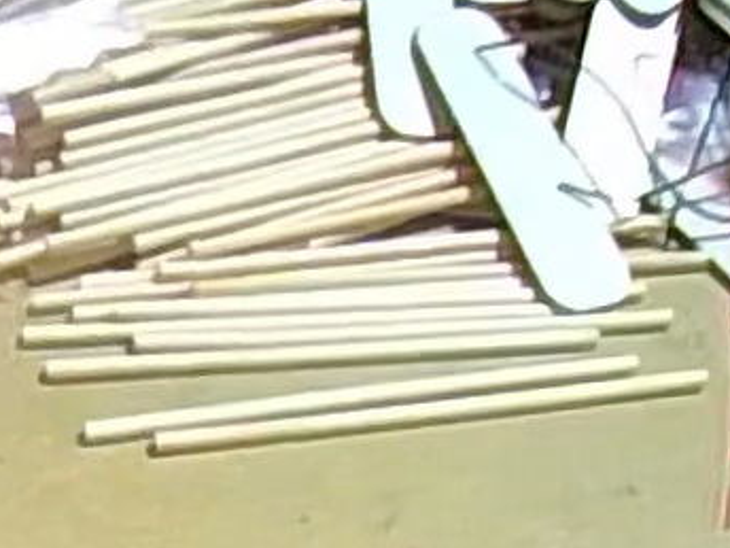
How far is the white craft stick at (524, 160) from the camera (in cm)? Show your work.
Edges: (447, 10), (607, 310)
Actual size ≈ 9.9 cm
Size in the image = sqrt((607 - 447)^2 + (310 - 10)^2) = 340 px
Focal length ≈ 1440 px
Depth = focal length * actual size / size in the image = 1440 * 9.9 / 340 = 41.9 cm
